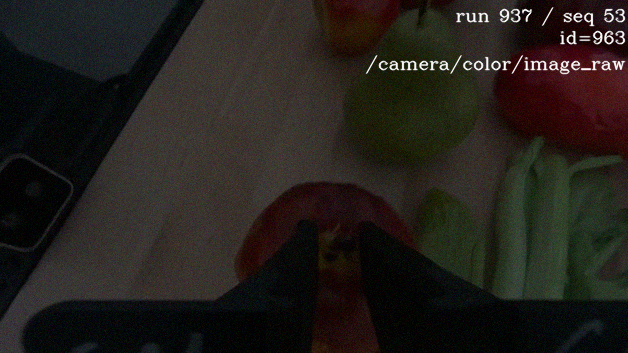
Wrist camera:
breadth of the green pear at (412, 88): 6.8 centimetres
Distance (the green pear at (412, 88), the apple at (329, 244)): 9.4 centimetres
